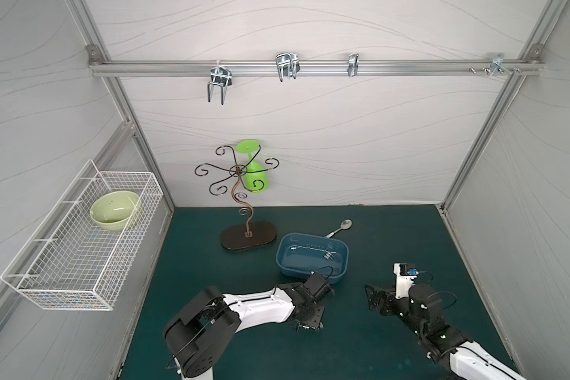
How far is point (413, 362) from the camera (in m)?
0.834
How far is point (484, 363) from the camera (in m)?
0.541
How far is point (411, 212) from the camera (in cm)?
122.6
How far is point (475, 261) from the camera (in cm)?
111.6
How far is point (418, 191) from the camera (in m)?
1.222
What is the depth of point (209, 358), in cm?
46.8
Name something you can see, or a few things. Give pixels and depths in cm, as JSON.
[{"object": "metal spoon", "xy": [346, 224], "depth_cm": 116.2}, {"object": "dark metal scroll cup stand", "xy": [237, 239], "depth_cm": 109.3}, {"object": "blue plastic storage box", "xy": [296, 254], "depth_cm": 110.5}, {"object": "green plastic goblet", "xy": [255, 180], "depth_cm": 84.6}]
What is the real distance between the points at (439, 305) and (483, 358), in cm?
12.0
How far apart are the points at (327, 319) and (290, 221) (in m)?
0.433
